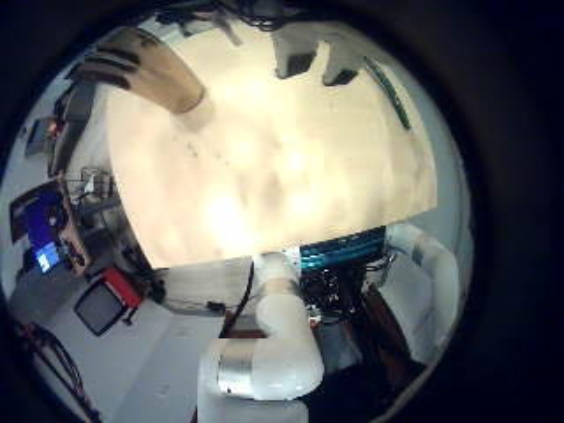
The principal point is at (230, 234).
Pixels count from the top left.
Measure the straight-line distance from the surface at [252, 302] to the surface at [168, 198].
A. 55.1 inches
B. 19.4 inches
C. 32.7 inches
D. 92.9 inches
A
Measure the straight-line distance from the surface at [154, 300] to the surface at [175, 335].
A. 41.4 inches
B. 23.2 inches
B
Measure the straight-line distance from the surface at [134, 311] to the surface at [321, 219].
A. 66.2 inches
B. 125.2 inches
A
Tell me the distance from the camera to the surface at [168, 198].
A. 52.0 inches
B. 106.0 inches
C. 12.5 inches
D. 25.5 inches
C
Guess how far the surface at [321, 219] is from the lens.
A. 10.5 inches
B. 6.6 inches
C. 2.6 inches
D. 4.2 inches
A
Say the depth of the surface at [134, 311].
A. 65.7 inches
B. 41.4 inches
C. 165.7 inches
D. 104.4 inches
B
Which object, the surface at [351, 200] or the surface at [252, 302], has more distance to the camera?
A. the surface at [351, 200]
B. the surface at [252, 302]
B
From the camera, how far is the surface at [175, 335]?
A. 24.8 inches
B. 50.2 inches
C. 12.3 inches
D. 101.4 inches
B
